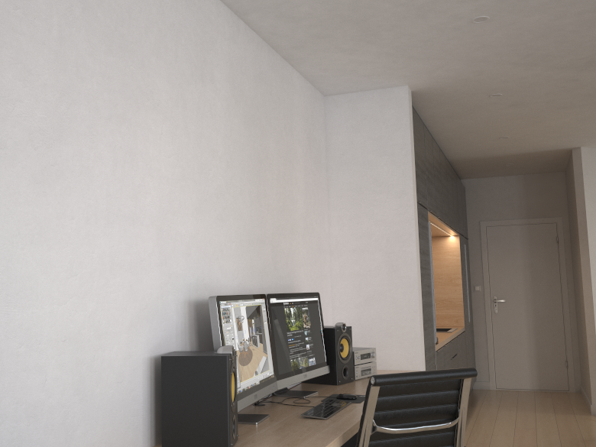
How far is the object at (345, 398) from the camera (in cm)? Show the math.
Endpoints: (324, 398), (364, 400)
Real span ≈ 20.3 cm
Span in pixels = √((364 - 324)² + (400 - 398)²) = 40 px
Focal length ≈ 680 px
Distance = focal length × real span / span in pixels = 680 × 20.3 / 40 = 345.1 cm
